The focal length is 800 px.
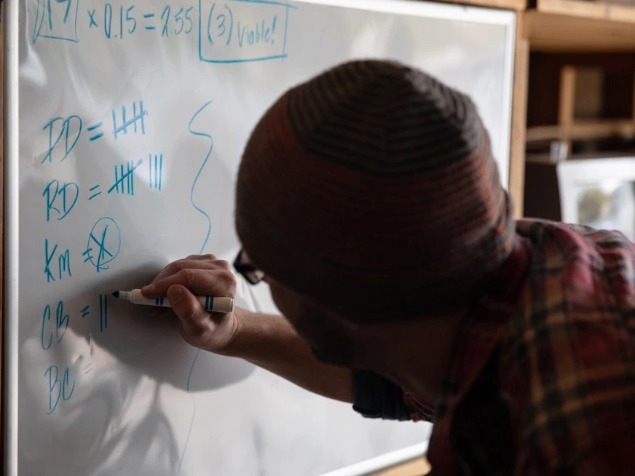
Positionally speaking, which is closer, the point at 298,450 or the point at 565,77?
the point at 298,450

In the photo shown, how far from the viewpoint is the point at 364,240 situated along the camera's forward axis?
61cm

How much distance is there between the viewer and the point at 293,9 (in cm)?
110

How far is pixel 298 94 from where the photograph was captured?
655 millimetres

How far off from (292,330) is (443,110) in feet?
1.76

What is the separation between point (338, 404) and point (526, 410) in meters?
0.65

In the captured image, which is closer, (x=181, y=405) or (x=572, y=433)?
(x=572, y=433)

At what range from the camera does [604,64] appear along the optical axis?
91.5 inches

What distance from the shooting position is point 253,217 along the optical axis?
656 millimetres

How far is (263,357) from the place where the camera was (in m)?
1.06

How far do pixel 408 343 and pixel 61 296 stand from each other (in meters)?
0.43

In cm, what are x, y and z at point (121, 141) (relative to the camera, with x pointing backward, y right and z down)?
(-96, -24, -12)

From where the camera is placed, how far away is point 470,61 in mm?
1361

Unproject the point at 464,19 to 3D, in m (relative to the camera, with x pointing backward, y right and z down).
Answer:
(-1.33, 0.24, -0.36)

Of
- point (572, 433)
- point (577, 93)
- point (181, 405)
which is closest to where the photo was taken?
point (572, 433)

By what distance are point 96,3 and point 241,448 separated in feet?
2.04

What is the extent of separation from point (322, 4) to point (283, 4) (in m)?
0.07

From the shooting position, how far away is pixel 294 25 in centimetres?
111

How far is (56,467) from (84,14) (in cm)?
53

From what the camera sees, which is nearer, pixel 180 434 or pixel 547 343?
pixel 547 343

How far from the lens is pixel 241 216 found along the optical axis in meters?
0.67

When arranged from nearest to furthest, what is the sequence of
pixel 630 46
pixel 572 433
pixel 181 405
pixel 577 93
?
pixel 572 433 → pixel 181 405 → pixel 630 46 → pixel 577 93

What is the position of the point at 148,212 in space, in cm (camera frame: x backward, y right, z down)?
(-100, -21, -3)
